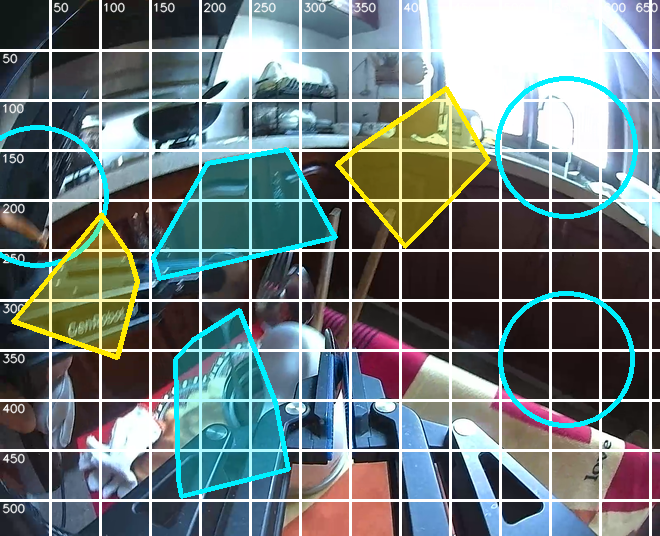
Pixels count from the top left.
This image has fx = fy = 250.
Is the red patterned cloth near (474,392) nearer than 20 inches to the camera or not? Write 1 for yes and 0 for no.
1
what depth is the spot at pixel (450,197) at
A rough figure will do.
29 inches
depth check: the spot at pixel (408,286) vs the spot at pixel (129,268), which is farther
the spot at pixel (408,286)
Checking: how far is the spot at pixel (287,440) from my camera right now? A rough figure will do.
3 inches
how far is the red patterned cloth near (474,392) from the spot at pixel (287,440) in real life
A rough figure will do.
10 inches
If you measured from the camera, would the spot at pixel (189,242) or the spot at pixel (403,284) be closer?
the spot at pixel (189,242)
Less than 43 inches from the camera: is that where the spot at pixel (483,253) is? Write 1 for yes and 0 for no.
1
